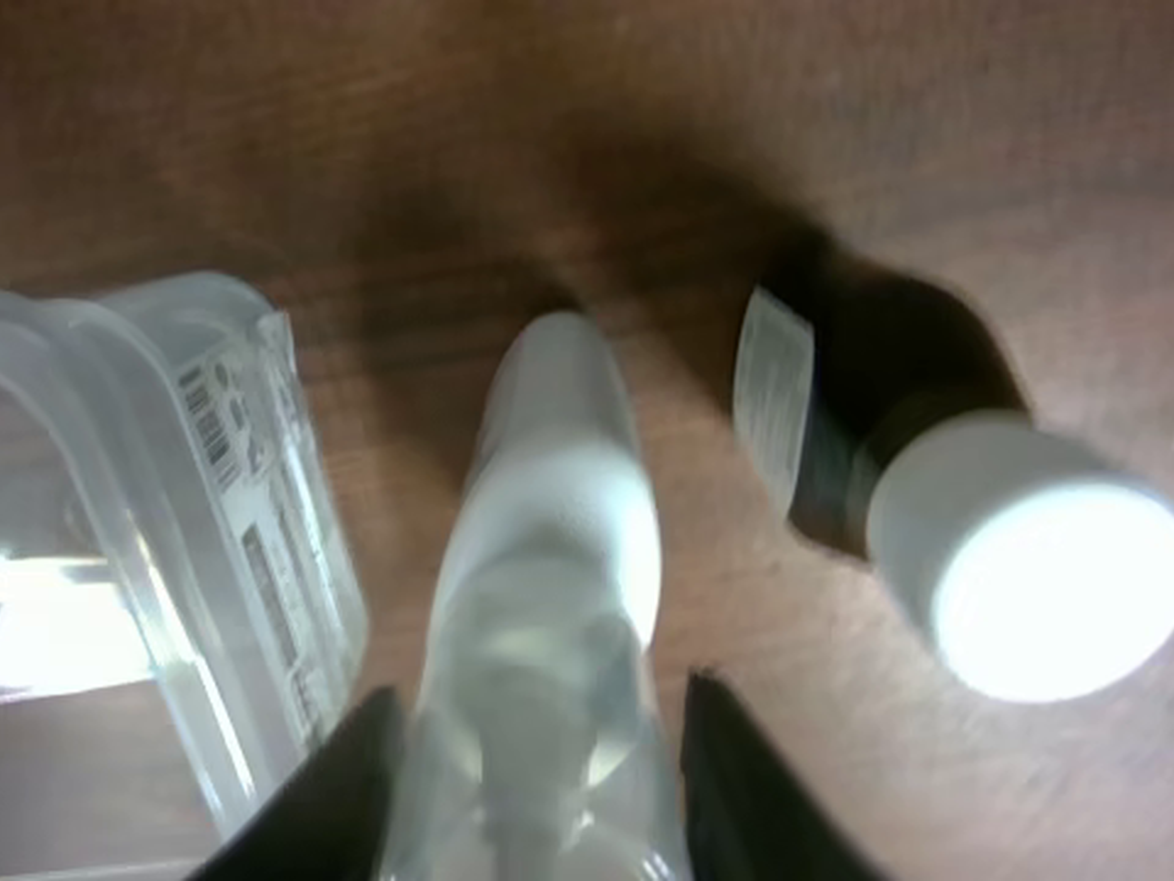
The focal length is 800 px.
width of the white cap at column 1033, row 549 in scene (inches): 1.1
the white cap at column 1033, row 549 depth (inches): 3.4
